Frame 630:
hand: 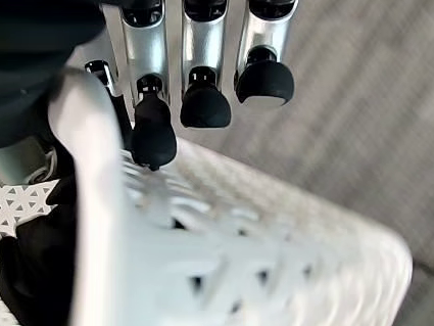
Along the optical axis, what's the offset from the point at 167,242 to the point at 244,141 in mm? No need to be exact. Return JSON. {"answer_mm": 661}
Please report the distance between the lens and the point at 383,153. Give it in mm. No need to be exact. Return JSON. {"answer_mm": 670}
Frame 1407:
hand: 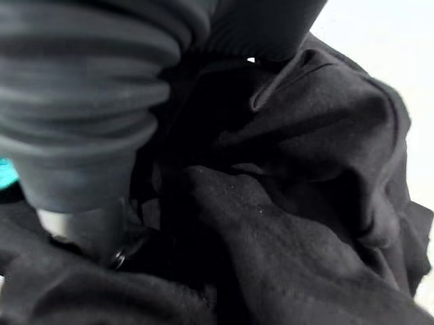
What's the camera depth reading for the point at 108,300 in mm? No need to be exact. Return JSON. {"answer_mm": 71}
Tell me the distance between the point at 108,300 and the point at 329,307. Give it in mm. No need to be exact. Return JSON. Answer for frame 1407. {"answer_mm": 72}
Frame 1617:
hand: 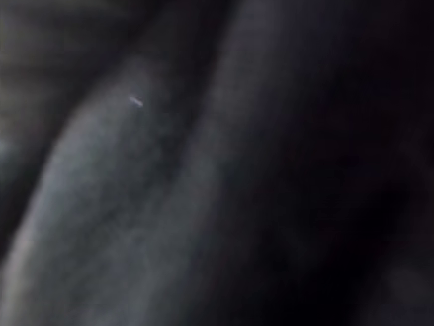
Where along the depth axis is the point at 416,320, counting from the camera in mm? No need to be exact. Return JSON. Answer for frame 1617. {"answer_mm": 72}
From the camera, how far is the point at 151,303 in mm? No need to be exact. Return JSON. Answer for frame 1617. {"answer_mm": 74}
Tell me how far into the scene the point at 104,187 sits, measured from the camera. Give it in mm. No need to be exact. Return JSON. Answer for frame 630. {"answer_mm": 72}
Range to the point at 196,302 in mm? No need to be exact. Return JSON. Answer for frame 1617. {"answer_mm": 72}
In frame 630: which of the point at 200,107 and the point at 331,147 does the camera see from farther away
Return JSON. {"answer": "point at 331,147"}
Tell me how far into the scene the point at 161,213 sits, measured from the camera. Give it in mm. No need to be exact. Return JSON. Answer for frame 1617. {"answer_mm": 81}
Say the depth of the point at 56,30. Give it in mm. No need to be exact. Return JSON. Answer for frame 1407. {"answer_mm": 49}
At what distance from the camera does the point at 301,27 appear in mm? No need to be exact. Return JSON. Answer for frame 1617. {"answer_mm": 80}
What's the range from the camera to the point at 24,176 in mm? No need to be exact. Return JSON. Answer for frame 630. {"answer_mm": 93}
